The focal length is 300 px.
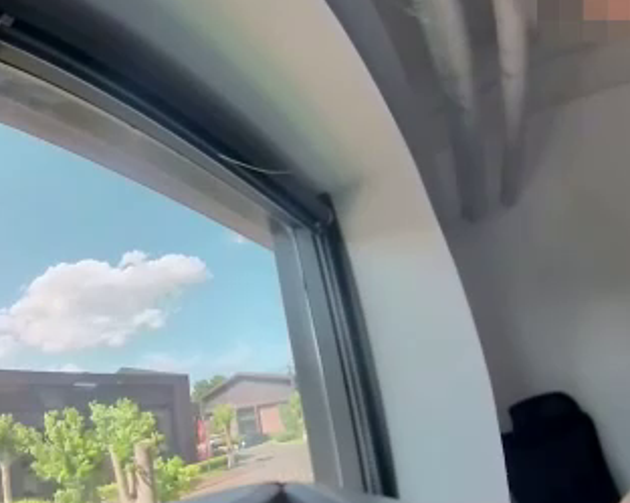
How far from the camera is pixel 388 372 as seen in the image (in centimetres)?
65.3

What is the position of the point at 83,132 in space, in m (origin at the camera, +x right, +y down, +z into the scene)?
(-0.360, -0.217, 0.420)

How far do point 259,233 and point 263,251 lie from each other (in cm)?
4.7

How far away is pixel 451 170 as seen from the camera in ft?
4.17

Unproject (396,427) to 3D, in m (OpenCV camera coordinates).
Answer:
(0.193, 0.375, 0.597)

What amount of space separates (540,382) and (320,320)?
46.66 inches

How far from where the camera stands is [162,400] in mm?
396

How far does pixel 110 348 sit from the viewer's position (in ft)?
1.19

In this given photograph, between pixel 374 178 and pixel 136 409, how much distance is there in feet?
2.53

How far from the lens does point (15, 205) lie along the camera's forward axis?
31.1cm

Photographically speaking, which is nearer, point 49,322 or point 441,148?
point 49,322

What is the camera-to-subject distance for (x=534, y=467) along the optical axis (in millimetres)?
790

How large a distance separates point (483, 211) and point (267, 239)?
4.160 feet

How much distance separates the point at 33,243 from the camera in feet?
1.05

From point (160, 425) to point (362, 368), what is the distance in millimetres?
446

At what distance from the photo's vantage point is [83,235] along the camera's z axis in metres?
0.39

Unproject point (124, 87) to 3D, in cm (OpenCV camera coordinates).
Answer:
(-24.3, -23.7, 36.2)

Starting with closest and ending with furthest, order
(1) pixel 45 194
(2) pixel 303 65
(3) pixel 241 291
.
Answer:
(1) pixel 45 194 → (2) pixel 303 65 → (3) pixel 241 291

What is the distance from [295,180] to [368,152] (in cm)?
20.2

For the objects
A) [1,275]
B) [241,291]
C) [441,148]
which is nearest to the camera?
[1,275]

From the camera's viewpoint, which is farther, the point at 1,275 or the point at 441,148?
the point at 441,148

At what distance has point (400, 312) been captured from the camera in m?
0.69

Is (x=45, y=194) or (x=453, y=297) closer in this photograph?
(x=45, y=194)
